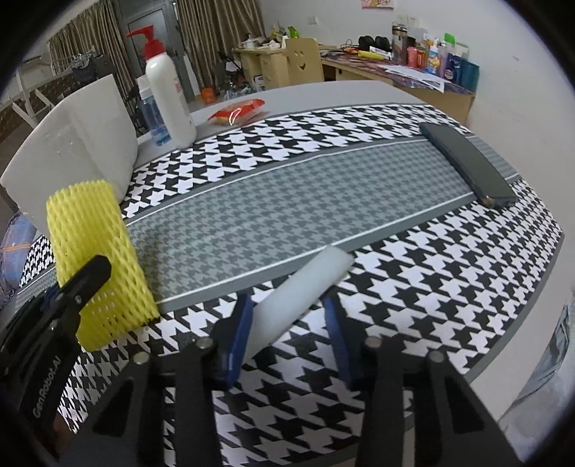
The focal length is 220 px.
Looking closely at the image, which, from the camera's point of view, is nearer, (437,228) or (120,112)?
(437,228)

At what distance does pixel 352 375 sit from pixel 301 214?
0.130 meters

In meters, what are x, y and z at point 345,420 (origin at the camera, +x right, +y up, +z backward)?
(0.031, -0.096, -0.089)

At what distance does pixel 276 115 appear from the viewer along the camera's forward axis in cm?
29.1

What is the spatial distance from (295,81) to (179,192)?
117.2cm

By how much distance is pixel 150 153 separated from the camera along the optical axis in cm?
28.5

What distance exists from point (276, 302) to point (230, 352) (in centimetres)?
5.3

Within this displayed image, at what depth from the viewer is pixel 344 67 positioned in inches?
23.71

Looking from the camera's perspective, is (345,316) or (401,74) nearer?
(345,316)

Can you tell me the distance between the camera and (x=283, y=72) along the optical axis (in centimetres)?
130.8

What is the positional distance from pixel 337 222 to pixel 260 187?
7.9cm

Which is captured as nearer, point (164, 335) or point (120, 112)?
point (164, 335)

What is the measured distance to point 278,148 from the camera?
233 mm

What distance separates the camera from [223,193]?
7.81 inches

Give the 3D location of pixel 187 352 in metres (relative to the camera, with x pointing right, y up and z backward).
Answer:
(-0.037, -0.039, -0.068)

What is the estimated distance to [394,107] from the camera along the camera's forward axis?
0.988 ft

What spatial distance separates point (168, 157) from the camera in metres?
0.262

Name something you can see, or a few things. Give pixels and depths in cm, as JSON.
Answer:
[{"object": "black-and-white houndstooth runner", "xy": [413, 259], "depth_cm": 14.0}, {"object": "dark flat case", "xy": [467, 165], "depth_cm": 17.8}, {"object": "desk", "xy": [359, 90], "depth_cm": 35.5}, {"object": "white foam stick", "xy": [302, 291], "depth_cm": 12.6}]
